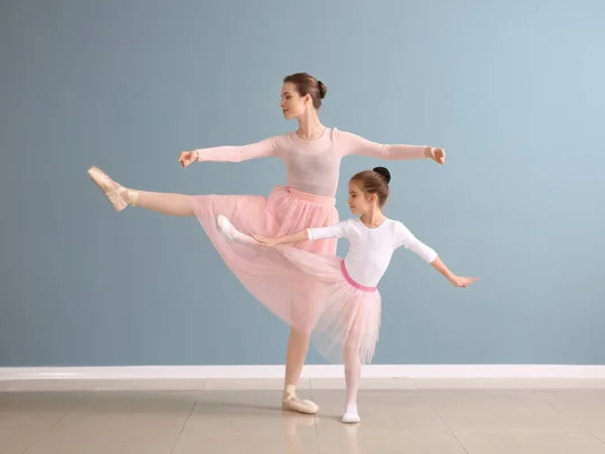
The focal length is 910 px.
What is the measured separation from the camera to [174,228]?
14.5 ft

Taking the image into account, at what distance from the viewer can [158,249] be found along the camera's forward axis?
442 centimetres

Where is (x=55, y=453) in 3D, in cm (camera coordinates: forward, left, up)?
(299, 81, -74)

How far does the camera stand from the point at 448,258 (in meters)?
4.47

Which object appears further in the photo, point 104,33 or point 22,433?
point 104,33

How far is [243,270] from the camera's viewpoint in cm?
360

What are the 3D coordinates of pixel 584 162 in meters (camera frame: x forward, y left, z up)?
(4.52, -1.40, 0.32)

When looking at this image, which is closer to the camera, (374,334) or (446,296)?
(374,334)

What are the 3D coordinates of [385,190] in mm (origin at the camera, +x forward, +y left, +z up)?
(3506, -319, 142)

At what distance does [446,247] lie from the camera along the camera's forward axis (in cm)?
447

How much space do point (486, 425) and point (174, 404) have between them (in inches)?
51.1

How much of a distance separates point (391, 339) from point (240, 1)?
182cm

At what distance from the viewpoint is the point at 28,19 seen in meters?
4.43

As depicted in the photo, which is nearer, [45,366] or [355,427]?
[355,427]

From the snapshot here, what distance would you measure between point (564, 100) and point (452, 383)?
1.51m

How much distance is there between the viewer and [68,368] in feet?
14.5

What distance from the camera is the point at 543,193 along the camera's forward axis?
4517 mm

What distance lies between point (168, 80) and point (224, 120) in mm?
337

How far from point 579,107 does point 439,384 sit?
1543mm

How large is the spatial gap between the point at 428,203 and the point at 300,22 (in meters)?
1.09

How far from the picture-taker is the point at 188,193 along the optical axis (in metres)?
4.41
